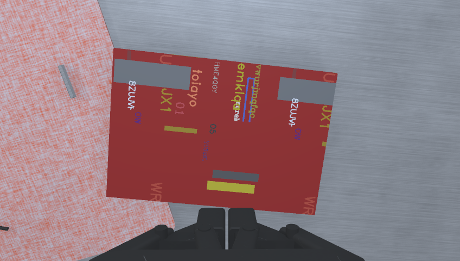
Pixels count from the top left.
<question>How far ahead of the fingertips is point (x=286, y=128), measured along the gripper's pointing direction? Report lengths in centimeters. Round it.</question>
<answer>23</answer>
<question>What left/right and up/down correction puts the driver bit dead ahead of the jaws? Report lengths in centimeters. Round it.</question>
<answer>left 18; up 5</answer>
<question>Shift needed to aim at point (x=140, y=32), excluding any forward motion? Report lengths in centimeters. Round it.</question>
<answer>left 10; up 10</answer>
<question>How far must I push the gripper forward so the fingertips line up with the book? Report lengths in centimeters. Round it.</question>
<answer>23</answer>
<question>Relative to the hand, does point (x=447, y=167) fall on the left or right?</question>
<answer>right</answer>
